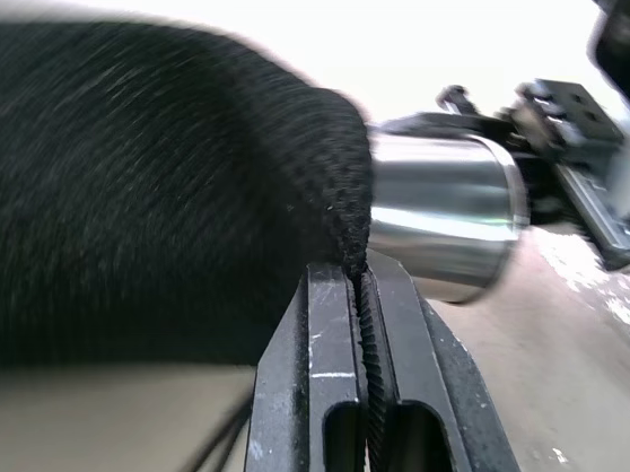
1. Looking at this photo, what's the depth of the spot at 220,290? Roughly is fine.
4 inches.
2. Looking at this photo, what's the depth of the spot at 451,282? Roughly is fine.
5 inches.
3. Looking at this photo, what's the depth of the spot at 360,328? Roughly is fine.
3 inches.
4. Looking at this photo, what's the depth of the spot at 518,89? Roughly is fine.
7 inches.
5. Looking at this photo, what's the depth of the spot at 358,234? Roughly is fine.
3 inches.
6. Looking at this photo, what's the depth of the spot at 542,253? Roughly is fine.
11 inches.
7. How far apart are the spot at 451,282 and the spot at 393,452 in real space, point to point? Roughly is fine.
3 inches.
